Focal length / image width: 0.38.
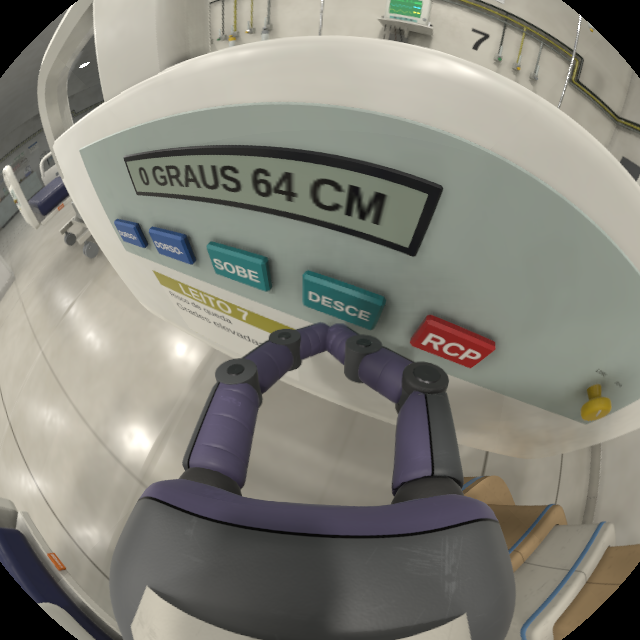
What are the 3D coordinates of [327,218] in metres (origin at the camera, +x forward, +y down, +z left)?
(0.105, -0.047, -0.003)

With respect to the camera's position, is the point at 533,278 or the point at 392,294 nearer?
the point at 533,278

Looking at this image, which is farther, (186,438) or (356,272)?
(186,438)

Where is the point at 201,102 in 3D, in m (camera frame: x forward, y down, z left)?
(0.072, -0.105, 0.057)

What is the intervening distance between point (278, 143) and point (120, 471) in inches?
44.79

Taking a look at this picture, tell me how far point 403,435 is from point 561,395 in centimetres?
19.0

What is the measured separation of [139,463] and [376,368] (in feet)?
3.381

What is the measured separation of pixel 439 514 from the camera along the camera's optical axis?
31mm

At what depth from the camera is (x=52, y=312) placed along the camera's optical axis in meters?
0.939

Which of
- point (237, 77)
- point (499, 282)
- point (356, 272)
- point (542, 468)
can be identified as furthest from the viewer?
point (542, 468)

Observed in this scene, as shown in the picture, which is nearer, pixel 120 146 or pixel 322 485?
pixel 120 146

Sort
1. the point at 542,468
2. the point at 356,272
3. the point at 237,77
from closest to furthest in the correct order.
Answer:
the point at 237,77
the point at 356,272
the point at 542,468

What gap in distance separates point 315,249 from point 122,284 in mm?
1525

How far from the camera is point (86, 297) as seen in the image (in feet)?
3.360

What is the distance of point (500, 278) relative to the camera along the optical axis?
9.0 cm

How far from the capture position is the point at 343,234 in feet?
0.366

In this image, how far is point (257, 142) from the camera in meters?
0.085

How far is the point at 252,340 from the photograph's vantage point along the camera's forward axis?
0.274 metres

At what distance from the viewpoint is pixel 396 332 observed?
0.155 meters

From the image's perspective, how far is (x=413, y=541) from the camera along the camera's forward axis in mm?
26

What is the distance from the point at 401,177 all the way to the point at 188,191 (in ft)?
0.403

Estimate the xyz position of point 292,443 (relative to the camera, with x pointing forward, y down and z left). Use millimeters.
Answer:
(746, 420, 94)

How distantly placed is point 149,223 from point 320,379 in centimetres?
25.0
